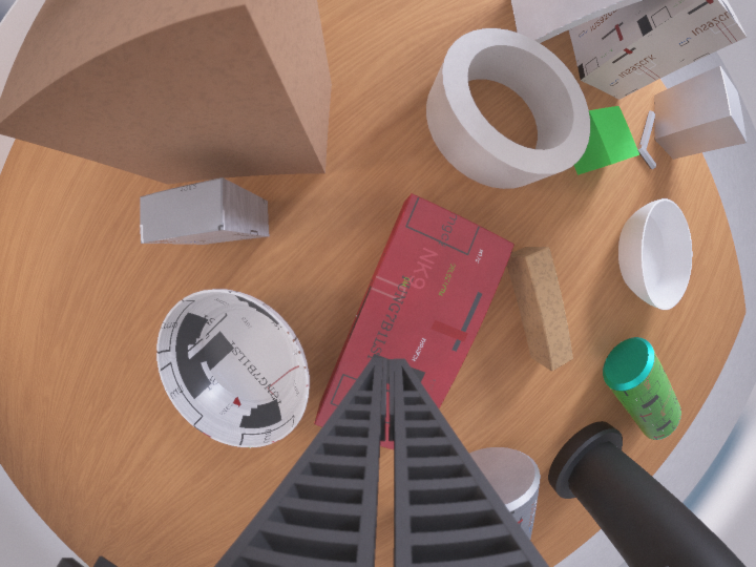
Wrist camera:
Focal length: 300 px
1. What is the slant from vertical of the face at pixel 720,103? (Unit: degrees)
0
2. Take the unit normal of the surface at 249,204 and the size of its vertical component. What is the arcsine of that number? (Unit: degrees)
0
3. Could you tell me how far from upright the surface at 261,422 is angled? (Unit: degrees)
29
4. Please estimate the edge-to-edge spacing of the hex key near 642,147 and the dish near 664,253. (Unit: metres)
0.046
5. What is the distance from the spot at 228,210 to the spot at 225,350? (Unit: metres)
0.111
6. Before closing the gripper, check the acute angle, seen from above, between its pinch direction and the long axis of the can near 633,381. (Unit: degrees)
40
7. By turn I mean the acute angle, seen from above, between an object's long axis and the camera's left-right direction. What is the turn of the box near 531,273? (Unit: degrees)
69
